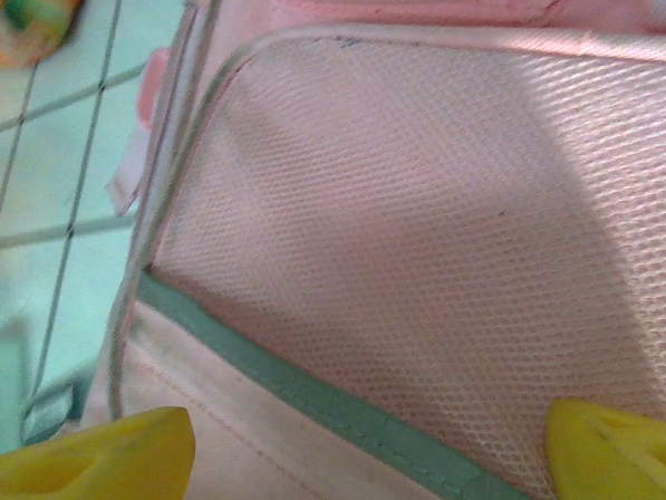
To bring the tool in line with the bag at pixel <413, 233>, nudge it right.
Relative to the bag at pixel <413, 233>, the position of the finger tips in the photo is lower.
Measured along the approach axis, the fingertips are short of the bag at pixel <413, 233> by 37 mm.
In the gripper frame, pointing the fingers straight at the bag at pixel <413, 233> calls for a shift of 12 mm right and 29 mm up.
